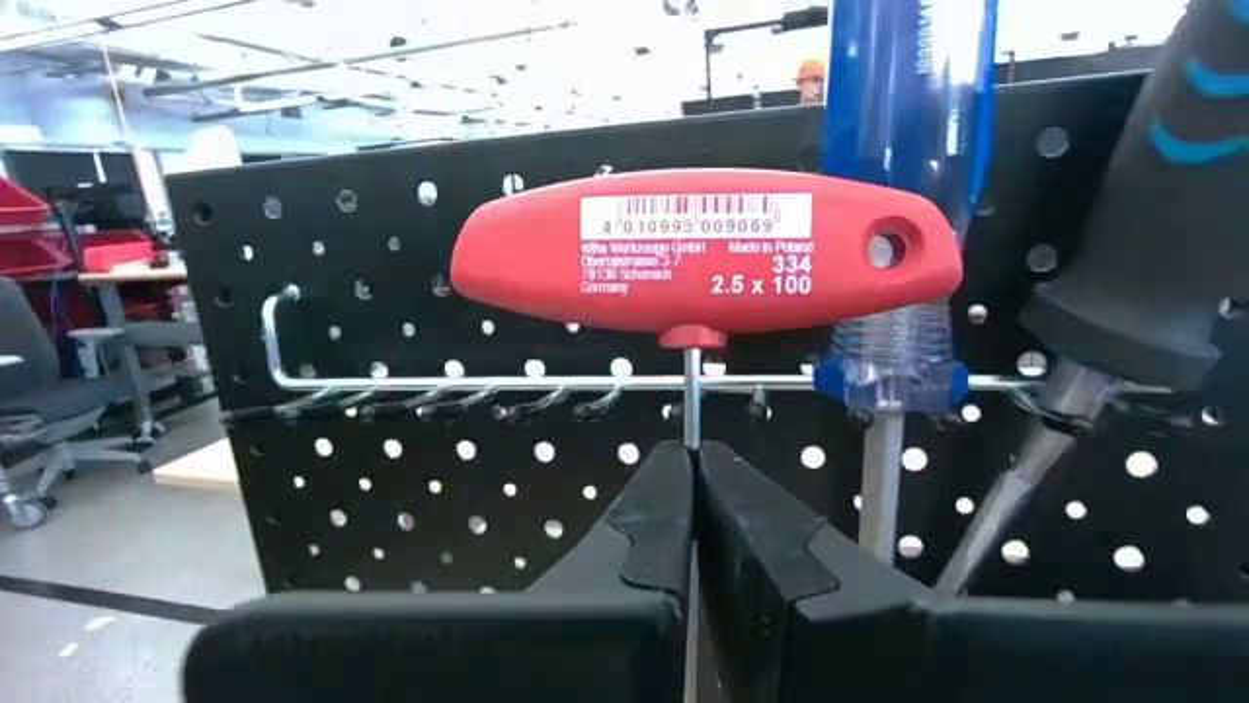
**Question:** Looking at the red T-handle, how wide is it? A rough figure will do. Tell me briefly.
**Answer:** Edge to edge, the red T-handle spans 3 centimeters.

**Question:** How long is it, the red T-handle? A rough figure will do. Answer in a sentence.
**Answer:** In the real world, the longest dimension of the red T-handle is about 8 centimeters.

**Question:** From the camera's point of view, is the red T-handle or the long hook rail farther away? Answer in a sentence.
**Answer:** Out of the long hook rail and the red T-handle, the one further from the camera is the long hook rail.

